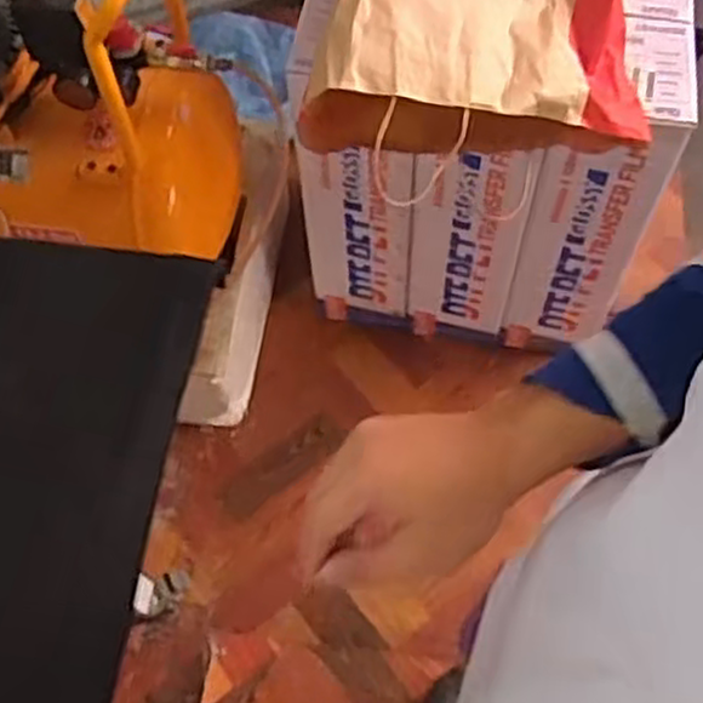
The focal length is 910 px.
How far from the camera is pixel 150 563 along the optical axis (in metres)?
1.457

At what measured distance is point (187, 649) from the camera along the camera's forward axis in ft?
4.642

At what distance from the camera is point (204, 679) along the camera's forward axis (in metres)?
1.401

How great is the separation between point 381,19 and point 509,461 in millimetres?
504

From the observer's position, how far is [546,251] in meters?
1.265

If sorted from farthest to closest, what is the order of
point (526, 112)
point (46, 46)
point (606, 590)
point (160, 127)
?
point (160, 127) > point (46, 46) > point (526, 112) > point (606, 590)

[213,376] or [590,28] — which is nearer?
[590,28]

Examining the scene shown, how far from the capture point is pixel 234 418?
60.05 inches

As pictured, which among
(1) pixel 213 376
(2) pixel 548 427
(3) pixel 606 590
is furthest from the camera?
(1) pixel 213 376

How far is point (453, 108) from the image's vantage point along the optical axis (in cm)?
83.4

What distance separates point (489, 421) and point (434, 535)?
0.213 feet

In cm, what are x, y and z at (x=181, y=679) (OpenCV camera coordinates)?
(-23.9, 45.7, 139.9)

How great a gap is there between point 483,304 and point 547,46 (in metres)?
0.608

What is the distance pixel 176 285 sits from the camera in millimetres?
635

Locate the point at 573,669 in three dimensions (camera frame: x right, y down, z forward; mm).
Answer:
(87, 121, 372)

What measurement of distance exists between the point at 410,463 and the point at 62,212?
0.813 meters

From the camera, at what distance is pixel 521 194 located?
1.138m

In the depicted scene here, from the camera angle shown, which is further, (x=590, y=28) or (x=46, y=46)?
(x=46, y=46)

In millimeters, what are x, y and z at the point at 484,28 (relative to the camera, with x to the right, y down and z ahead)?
(131, -319, 855)

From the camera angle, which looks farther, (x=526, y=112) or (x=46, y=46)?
(x=46, y=46)

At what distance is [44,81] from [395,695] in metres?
0.971

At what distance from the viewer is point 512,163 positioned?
1075mm

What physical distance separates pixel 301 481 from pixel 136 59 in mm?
726
